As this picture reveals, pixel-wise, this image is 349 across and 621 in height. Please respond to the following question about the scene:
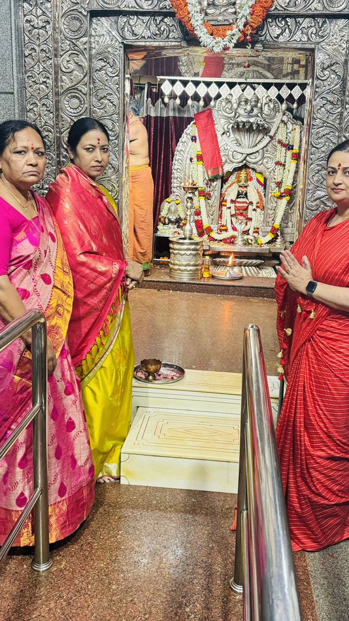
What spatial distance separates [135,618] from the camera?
194cm

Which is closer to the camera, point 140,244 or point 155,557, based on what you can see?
point 155,557

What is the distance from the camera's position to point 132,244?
7030 mm

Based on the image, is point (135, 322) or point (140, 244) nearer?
point (135, 322)

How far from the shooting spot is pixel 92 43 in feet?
14.2

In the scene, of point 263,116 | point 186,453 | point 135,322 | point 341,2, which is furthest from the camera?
point 263,116

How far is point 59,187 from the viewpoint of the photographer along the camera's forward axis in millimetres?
2513

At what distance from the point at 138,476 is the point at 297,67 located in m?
5.93

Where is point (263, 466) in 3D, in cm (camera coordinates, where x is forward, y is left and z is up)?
(92, -15, -26)

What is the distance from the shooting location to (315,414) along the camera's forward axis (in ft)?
7.70

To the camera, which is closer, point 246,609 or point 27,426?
point 246,609

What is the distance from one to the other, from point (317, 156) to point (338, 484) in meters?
2.88

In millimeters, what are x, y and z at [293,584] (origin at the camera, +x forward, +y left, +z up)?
(685, -149, -340)

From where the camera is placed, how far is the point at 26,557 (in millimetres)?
2257

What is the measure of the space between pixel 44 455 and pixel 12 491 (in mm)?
264

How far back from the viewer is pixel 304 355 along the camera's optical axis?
7.90 feet

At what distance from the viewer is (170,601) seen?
6.66 feet

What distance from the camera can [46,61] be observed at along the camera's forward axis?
14.1ft

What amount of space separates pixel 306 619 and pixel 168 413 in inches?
54.7

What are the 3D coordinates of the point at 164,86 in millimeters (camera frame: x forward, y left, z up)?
(7451, 144, 3184)

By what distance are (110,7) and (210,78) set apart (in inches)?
135

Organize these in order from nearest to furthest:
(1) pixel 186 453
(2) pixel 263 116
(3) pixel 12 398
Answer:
(3) pixel 12 398
(1) pixel 186 453
(2) pixel 263 116

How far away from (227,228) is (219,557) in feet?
20.4
